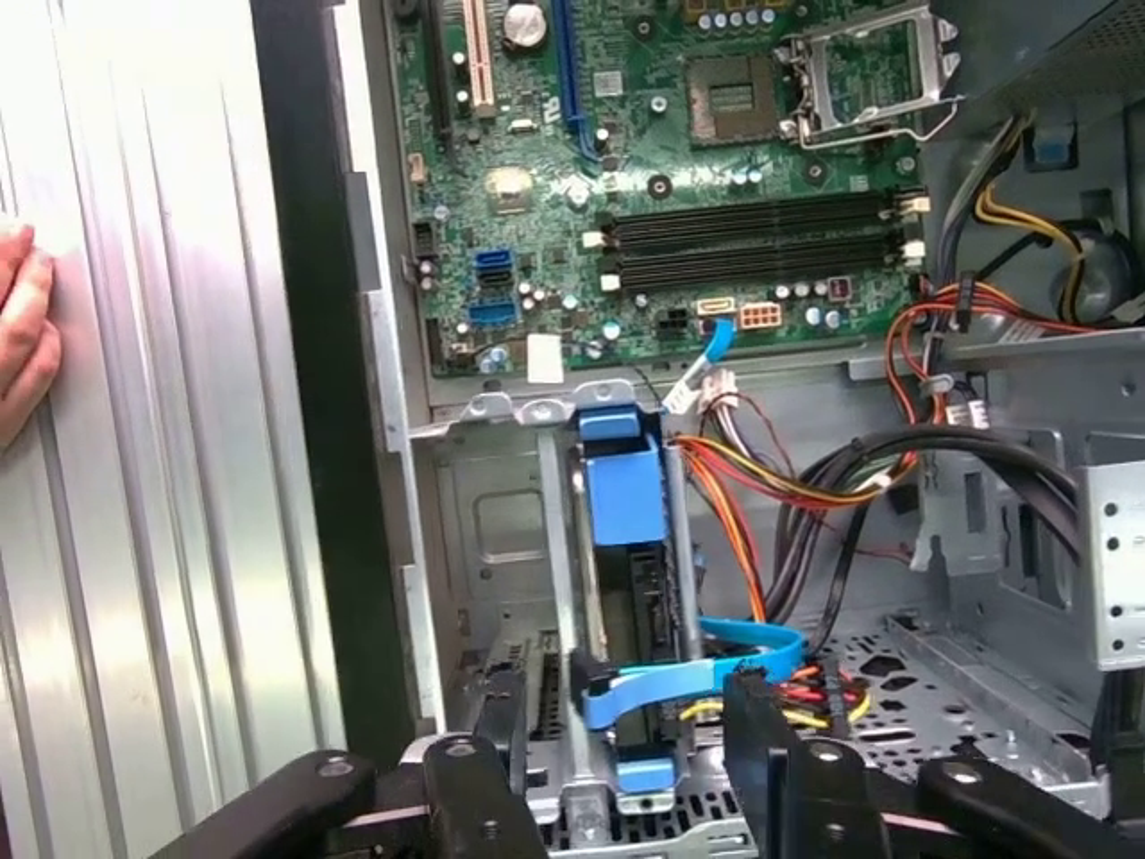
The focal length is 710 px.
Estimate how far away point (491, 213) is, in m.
0.346
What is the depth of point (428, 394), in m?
0.358
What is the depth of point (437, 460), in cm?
36.8
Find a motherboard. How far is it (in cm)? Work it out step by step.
Position in the image: (618, 188)
Edges: (410, 190), (918, 190)
Apparent size = 918 - 410 = 508 px
True size ≈ 24.5 cm
Distance from the camera = focal length · true size / apparent size = 710 · 24.5 / 508 = 34.2 cm
